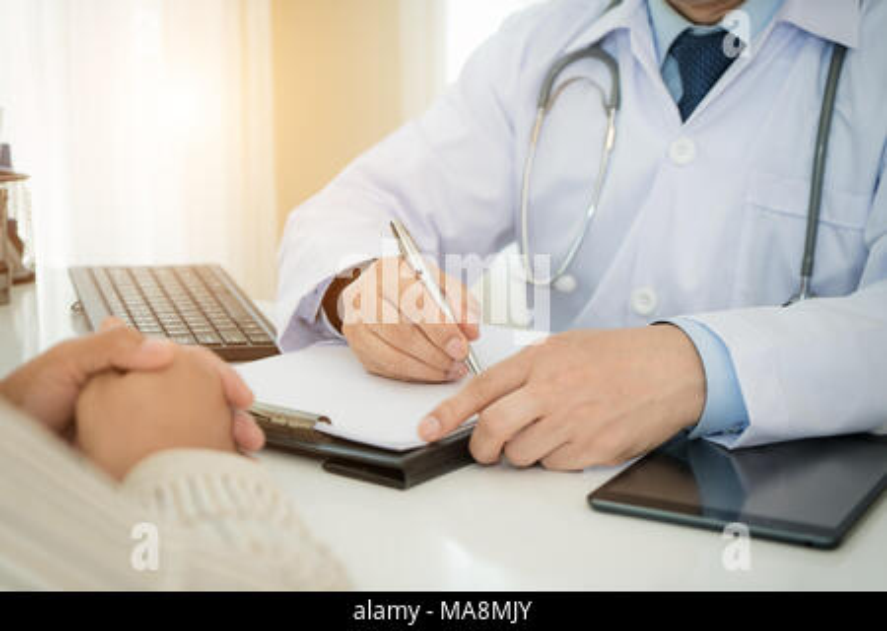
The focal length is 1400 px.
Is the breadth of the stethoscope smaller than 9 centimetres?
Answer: No
